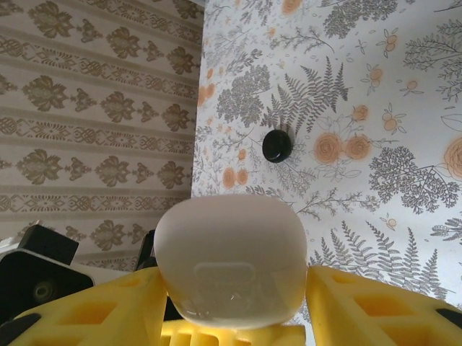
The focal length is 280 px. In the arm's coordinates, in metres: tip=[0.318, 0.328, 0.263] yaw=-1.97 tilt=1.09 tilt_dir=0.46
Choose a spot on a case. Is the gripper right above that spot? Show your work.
Case: at (231, 252)
Going straight down, the gripper lands at: (236, 280)
Error right in the picture: about 0.014 m
Error up in the picture: about 0.011 m
Picture right, in the arm's axes = (cos(yaw), sin(yaw)) = (cos(-1.97), sin(-1.97)) = (-0.389, -0.921)
Picture up, in the arm's axes = (-sin(yaw), cos(yaw)) = (0.921, -0.389)
Move = error right * picture right + error up * picture up = 0.014 * (-0.389, -0.921) + 0.011 * (0.921, -0.389) = (0.005, -0.017) m
Target = tip + move = (0.318, 0.328) + (0.005, -0.017) = (0.323, 0.311) m
Length of the move = sqrt(0.005^2 + (-0.017)^2) = 0.018 m
Lined up (within 0.02 m)? 0.018 < 0.02, so yes
